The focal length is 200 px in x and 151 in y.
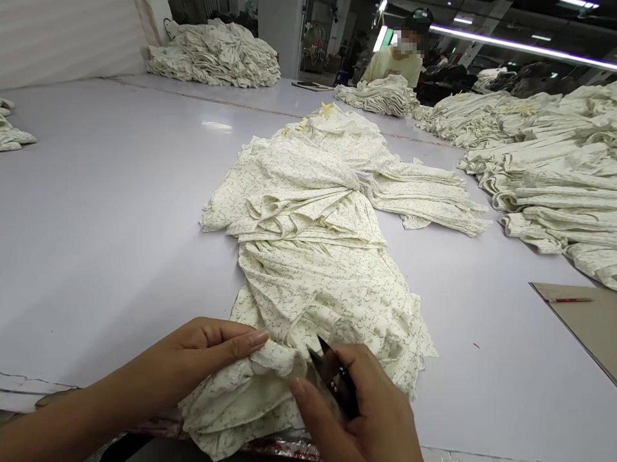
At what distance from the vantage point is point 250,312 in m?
0.250

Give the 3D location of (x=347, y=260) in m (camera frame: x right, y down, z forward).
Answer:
(0.055, 0.055, 0.284)

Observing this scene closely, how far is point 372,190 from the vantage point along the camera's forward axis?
46.5 centimetres

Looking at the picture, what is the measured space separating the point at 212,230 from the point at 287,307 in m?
0.234

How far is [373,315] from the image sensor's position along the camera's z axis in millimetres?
200

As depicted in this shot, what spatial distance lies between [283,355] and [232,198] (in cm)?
28.4

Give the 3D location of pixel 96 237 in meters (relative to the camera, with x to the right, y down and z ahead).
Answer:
(-0.360, 0.014, 0.344)

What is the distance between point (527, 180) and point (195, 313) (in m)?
0.873

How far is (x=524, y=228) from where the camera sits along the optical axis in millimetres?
470

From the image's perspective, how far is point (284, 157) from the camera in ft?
1.072

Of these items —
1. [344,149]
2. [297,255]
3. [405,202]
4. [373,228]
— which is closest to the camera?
[297,255]

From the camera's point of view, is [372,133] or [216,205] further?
[372,133]

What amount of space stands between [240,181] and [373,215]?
0.811 feet

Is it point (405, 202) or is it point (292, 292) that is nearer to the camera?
point (292, 292)

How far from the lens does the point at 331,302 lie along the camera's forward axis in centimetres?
21.2

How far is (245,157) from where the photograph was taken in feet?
1.101

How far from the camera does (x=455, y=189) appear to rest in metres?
0.536

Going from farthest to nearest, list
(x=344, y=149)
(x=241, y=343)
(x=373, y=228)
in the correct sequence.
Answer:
(x=344, y=149) > (x=373, y=228) > (x=241, y=343)

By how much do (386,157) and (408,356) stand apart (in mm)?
491

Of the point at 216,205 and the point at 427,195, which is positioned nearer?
the point at 216,205

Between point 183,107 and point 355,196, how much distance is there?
1.624m

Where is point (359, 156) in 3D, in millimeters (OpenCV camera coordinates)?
(108, -206, 421)

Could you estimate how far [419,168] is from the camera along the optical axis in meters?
0.516
